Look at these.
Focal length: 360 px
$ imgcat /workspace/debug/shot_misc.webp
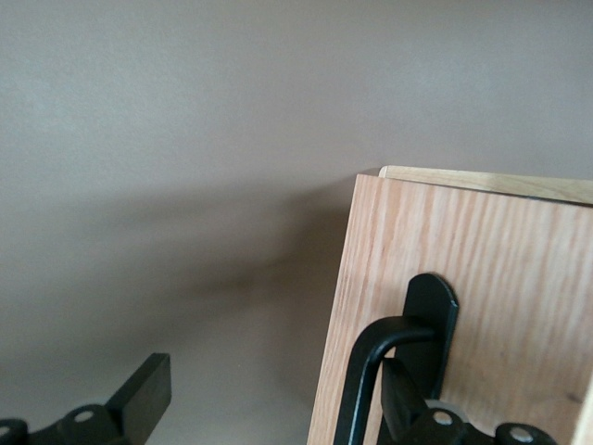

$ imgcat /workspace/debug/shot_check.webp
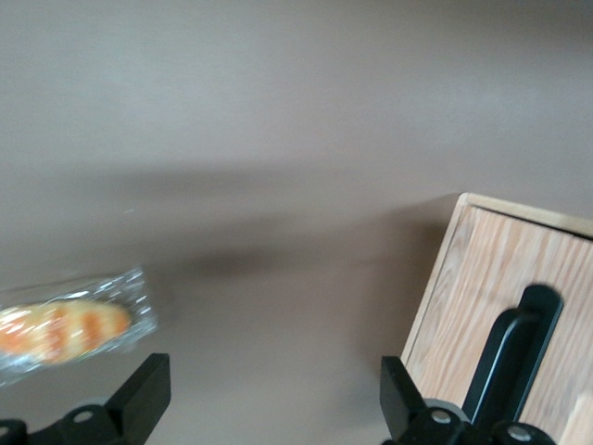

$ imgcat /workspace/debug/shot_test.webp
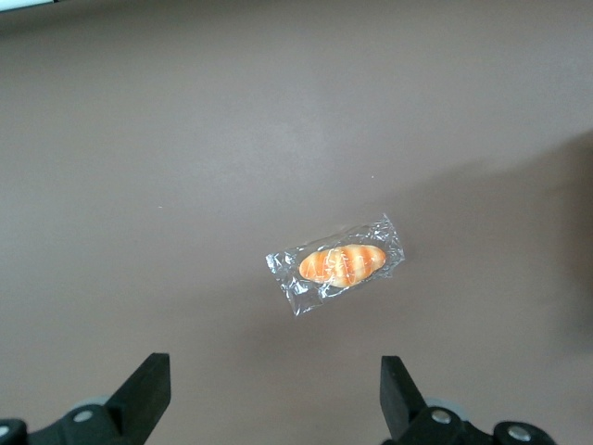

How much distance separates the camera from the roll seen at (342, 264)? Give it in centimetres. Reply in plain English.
The distance from the camera to the roll seen at (342, 264) is 54.2 cm.

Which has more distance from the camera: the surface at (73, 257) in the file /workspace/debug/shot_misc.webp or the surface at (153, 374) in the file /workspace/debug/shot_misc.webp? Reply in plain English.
Between the surface at (153, 374) in the file /workspace/debug/shot_misc.webp and the surface at (73, 257) in the file /workspace/debug/shot_misc.webp, the object deeper in the scene is the surface at (73, 257) in the file /workspace/debug/shot_misc.webp.

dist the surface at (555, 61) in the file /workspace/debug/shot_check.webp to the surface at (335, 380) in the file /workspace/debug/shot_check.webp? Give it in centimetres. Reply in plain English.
The surface at (335, 380) in the file /workspace/debug/shot_check.webp lies at a distance from the surface at (555, 61) in the file /workspace/debug/shot_check.webp of about 56.2 cm.

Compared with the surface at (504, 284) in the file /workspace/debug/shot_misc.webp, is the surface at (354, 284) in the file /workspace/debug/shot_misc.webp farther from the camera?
yep

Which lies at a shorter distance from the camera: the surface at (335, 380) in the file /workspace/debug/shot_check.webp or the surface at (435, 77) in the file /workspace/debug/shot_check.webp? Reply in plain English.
Of the surface at (335, 380) in the file /workspace/debug/shot_check.webp and the surface at (435, 77) in the file /workspace/debug/shot_check.webp, the lower depth value goes to the surface at (435, 77) in the file /workspace/debug/shot_check.webp.

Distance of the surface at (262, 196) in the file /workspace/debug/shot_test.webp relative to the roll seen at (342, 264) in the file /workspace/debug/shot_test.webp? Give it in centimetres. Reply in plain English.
Taking depth into account, the roll seen at (342, 264) in the file /workspace/debug/shot_test.webp and the surface at (262, 196) in the file /workspace/debug/shot_test.webp are 16.1 cm apart.

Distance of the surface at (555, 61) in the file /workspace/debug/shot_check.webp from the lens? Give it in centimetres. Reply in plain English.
The z-distance from the camera to the surface at (555, 61) in the file /workspace/debug/shot_check.webp is 50.7 cm.

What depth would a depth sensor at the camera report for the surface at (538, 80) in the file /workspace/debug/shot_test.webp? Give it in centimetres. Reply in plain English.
The surface at (538, 80) in the file /workspace/debug/shot_test.webp has a depth from the camera of 55.2 cm.

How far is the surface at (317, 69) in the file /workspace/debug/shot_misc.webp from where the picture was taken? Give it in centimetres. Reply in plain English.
The picture puts the surface at (317, 69) in the file /workspace/debug/shot_misc.webp at a depth of 36.3 cm.

